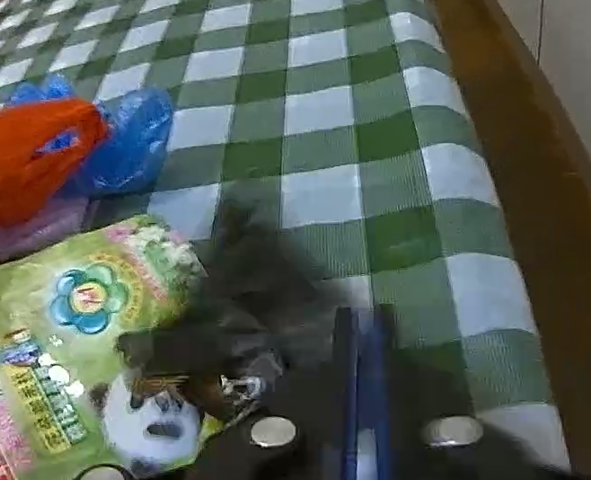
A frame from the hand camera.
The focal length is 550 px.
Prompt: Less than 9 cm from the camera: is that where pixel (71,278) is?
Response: Nope.

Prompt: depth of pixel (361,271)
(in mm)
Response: 194 mm.

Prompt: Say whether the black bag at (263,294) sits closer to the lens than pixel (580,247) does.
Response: Yep.

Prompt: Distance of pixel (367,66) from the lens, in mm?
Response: 273 mm.

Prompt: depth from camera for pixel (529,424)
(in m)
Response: 0.144 m.

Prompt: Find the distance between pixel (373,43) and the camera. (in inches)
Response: 11.2 in.

